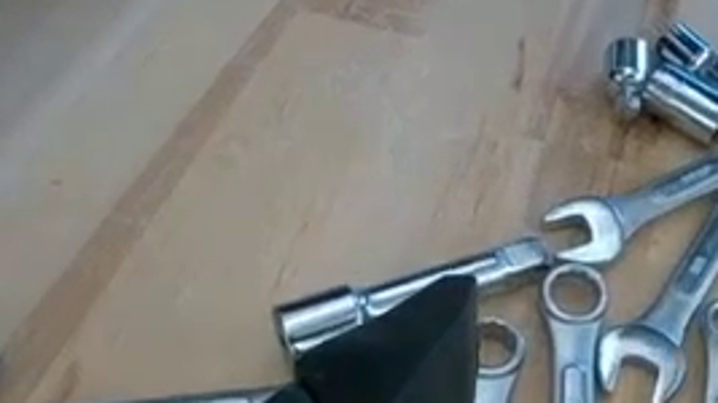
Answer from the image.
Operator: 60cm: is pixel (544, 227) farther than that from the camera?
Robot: no
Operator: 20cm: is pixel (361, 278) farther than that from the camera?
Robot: yes
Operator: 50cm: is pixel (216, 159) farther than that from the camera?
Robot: no
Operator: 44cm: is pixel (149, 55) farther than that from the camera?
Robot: no
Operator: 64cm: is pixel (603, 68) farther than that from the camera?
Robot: no
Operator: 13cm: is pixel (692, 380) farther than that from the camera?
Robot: yes
